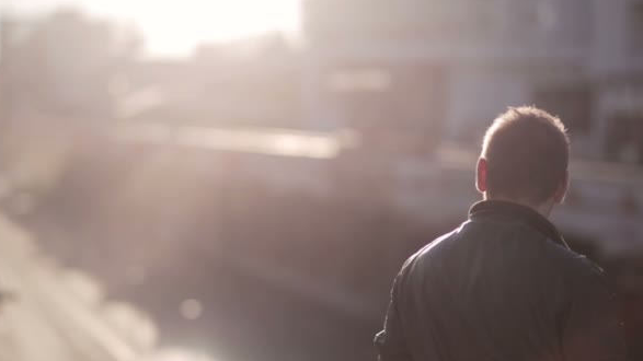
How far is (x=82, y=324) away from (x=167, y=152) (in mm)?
19294

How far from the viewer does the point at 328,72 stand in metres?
45.5

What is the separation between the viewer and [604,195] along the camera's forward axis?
59.1 ft

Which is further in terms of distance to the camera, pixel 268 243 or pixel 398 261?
pixel 268 243

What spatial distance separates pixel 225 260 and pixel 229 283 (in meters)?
4.69

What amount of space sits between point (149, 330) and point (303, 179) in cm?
751

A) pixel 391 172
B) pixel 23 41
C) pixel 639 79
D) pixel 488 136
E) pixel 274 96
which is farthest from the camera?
pixel 23 41

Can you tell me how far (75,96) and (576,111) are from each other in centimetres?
5376

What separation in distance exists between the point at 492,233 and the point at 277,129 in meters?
50.2

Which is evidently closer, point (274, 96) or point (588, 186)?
point (588, 186)

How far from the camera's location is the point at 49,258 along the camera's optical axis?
3265cm

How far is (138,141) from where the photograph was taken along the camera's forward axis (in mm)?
46476

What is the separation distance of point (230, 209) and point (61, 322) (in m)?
16.4

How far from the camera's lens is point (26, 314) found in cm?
2425

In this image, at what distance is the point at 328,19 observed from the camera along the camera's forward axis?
45.3 meters

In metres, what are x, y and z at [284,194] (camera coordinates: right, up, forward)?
(-1.33, -0.49, 32.06)

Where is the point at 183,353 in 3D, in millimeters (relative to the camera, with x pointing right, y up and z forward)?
(-3543, -4457, 22978)

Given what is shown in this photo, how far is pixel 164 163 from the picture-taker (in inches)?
1683

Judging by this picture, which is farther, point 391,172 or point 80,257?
point 80,257

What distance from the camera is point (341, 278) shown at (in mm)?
30369

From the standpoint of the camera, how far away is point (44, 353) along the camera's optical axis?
17194 mm

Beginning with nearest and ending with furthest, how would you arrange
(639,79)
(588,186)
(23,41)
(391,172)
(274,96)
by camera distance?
(588,186) < (391,172) < (639,79) < (274,96) < (23,41)

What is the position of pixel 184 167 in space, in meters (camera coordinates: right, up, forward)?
(-6.22, 0.57, 40.67)
